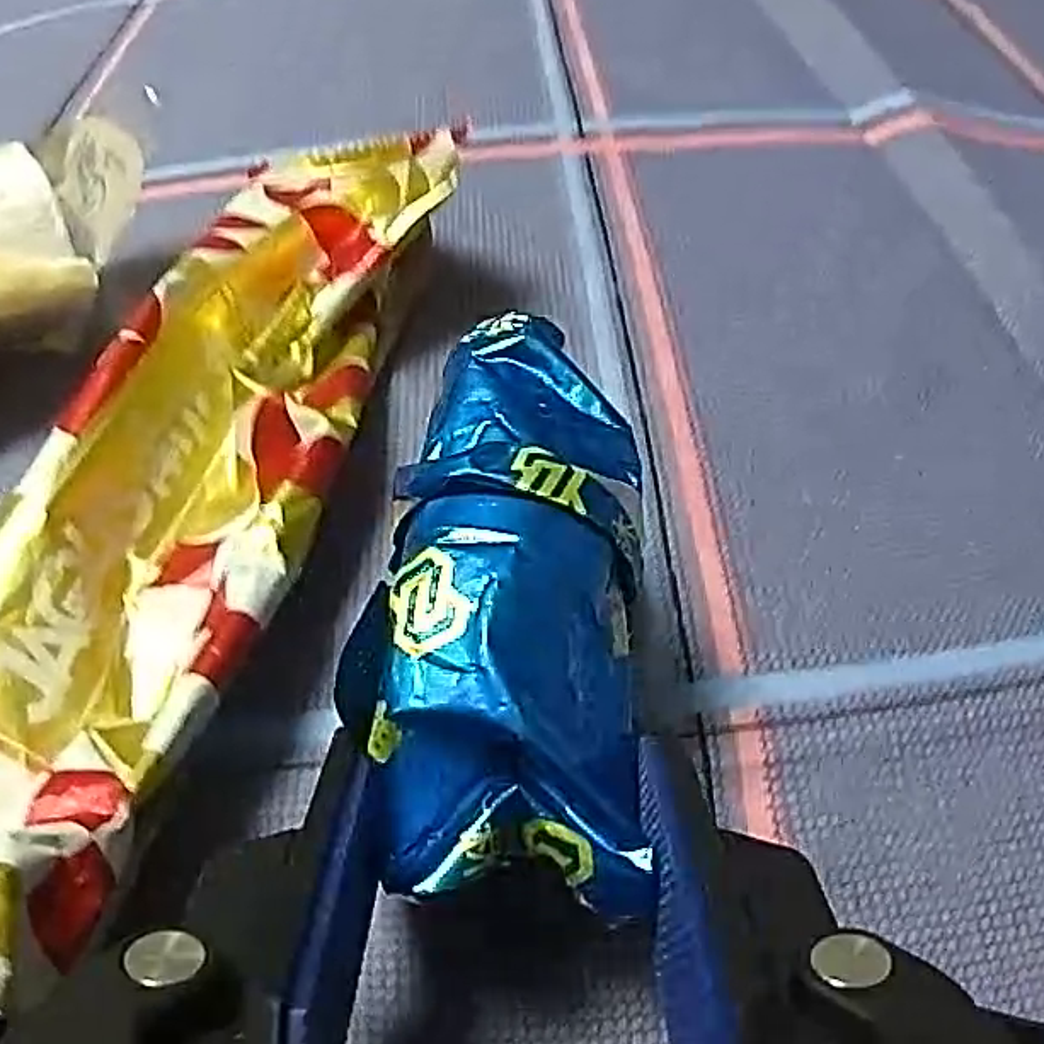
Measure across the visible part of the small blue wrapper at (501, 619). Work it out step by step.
Real span ≈ 3.0 cm
Edge pixels: (359, 624), (628, 616)
Span in the image = √((628 - 359)² + (624 - 616)²) = 269 px
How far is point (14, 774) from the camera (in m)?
0.130
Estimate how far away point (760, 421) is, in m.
0.185
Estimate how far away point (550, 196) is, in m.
0.240
